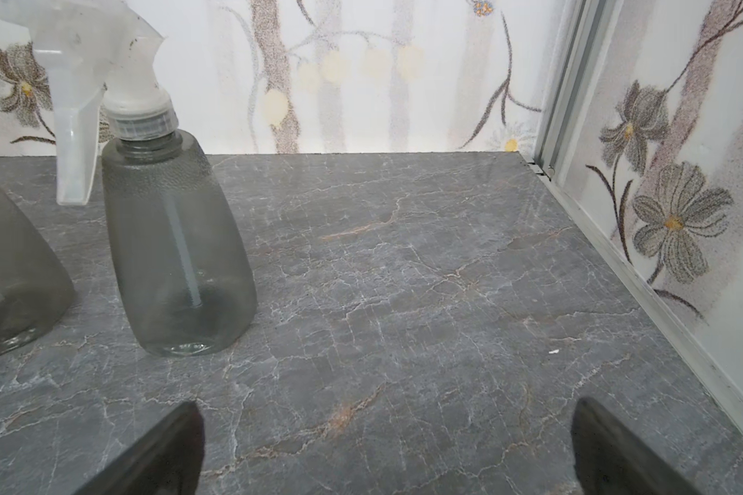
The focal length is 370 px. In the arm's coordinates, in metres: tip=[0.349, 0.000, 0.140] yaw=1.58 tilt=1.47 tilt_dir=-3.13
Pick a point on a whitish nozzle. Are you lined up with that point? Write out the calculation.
Whitish nozzle: pixel (79, 49)
Where the gripper would land if it went straight down: below the picture
Offset right in the picture ~ -0.116 m
Offset up in the picture ~ 0.094 m
Picture right, in the arm's axes = (cos(yaw), sin(yaw)) = (cos(1.58), sin(1.58)) = (-0.009, 1.000)
Picture up, in the arm's axes = (-sin(yaw), cos(yaw)) = (-1.000, -0.009)
Move = offset right * picture right + offset up * picture up = -0.116 * (-0.009, 1.000) + 0.094 * (-1.000, -0.009) = (-0.093, -0.117) m
New position = tip + move = (0.349, 0.000) + (-0.093, -0.117) = (0.256, -0.117) m
Length of the move = sqrt((-0.093)**2 + (-0.117)**2) = 0.149 m
Lined up (within 0.02 m)? 0.149 >= 0.02, so no
